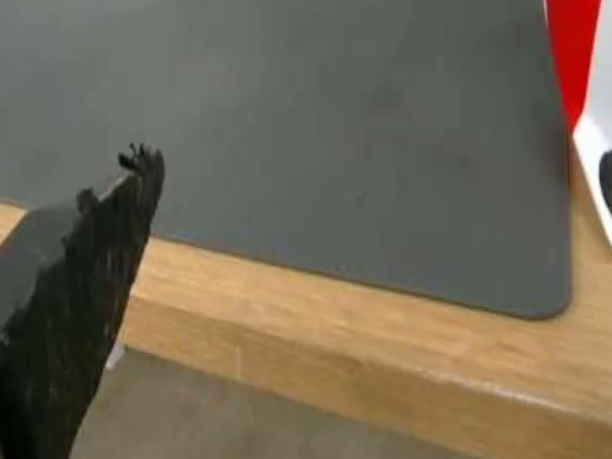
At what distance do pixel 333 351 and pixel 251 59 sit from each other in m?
0.23

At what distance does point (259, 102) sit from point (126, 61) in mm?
125

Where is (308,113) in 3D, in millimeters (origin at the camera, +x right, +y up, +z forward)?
(2, 50, 301)

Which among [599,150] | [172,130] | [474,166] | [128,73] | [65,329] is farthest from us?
[128,73]

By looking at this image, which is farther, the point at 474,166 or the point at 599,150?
the point at 474,166

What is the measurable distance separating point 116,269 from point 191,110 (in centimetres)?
21.7

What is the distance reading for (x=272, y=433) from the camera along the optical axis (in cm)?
126.1

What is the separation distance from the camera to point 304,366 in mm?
182

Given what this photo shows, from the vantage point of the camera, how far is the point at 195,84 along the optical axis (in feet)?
1.13

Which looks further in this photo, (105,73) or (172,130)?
(105,73)

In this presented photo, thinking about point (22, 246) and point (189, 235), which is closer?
point (22, 246)

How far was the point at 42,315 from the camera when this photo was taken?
8.4cm

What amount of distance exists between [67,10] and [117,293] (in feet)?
1.47

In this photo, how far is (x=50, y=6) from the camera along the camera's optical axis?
505 mm

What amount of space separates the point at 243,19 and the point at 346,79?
0.15 metres

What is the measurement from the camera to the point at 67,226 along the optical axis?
9.5 cm

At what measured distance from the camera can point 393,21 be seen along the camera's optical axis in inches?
16.16

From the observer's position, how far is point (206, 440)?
1.25 metres

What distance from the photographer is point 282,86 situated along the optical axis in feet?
1.08

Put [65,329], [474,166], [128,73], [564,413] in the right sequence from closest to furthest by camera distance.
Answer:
[65,329] < [564,413] < [474,166] < [128,73]

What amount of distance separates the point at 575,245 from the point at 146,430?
4.144 feet

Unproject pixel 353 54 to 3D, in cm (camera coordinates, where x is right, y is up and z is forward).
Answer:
(3.3, 9.2, 36.4)

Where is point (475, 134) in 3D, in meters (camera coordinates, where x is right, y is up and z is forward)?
(0.087, 0.036, 0.265)
